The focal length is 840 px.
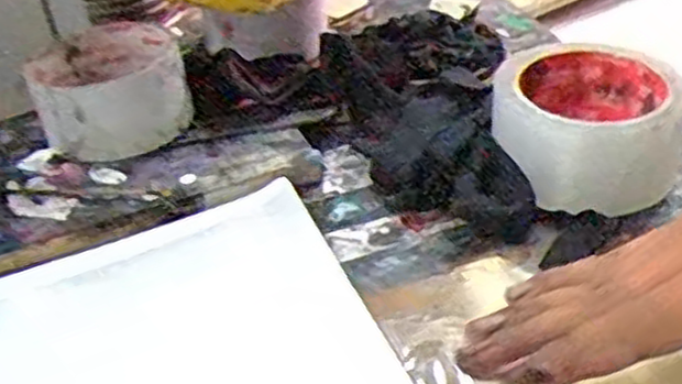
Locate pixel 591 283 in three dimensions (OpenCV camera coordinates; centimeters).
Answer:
(9.5, 3.5, 31.3)

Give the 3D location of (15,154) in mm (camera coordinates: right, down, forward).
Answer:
(-177, -20, 471)

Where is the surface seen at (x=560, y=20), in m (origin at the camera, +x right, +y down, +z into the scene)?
(0.588, -0.460, 2.223)

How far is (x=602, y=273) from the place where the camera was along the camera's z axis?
1.037 ft

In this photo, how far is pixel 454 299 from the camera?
37.8 cm

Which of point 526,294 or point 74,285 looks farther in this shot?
point 74,285

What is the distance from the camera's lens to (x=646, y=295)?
0.282 m

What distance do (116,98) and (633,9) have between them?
2.305 meters

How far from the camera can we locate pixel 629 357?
273 millimetres

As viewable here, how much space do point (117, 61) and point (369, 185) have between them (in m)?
0.170

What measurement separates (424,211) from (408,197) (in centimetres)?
1.4

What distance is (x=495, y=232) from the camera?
414mm

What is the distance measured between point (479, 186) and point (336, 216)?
76 mm

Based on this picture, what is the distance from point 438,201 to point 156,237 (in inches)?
5.64

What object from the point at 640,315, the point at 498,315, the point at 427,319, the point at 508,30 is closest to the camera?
the point at 640,315

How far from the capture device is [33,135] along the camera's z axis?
0.485m

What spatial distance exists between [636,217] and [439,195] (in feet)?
0.329

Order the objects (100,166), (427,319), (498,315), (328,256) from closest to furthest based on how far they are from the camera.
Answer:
(498,315)
(427,319)
(328,256)
(100,166)

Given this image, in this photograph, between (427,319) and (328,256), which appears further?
(328,256)

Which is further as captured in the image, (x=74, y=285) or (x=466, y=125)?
(x=466, y=125)

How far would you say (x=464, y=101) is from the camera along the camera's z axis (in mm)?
477

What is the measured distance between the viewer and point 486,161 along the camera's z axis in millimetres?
444

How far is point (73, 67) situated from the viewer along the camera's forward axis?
49.1 centimetres
